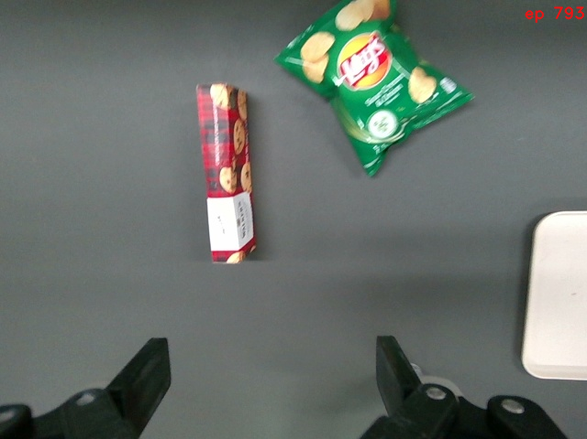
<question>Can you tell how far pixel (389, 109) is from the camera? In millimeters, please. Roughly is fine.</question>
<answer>441</answer>
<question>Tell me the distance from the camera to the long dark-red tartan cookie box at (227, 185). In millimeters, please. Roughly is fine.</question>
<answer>466</answer>
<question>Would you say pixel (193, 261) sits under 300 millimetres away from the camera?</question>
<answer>no</answer>
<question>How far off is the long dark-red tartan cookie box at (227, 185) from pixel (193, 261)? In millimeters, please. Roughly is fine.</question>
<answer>181</answer>
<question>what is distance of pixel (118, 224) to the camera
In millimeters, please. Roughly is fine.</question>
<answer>585</answer>
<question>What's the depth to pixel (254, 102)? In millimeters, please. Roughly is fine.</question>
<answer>524</answer>
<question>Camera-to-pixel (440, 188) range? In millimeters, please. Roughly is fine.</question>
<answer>521</answer>
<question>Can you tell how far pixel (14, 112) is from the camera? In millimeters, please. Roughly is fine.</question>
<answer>564</answer>
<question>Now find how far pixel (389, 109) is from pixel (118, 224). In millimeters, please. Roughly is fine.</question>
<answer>456</answer>
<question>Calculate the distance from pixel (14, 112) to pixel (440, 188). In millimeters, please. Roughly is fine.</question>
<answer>674</answer>
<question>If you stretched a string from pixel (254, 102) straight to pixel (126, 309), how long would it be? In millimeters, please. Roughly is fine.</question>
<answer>412</answer>
